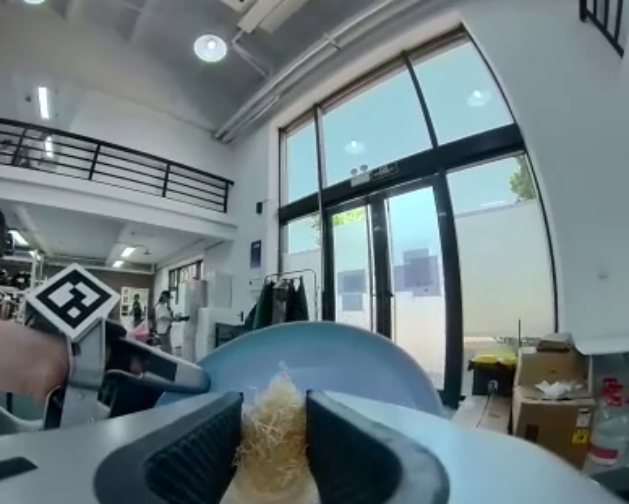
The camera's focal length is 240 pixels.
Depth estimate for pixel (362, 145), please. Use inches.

128.7 inches.

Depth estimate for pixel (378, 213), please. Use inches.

116.8 inches.

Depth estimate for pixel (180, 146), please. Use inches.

158.1 inches.

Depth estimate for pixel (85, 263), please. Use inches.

194.2 inches.

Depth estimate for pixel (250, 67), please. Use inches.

154.4 inches.

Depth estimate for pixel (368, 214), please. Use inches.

120.1 inches.

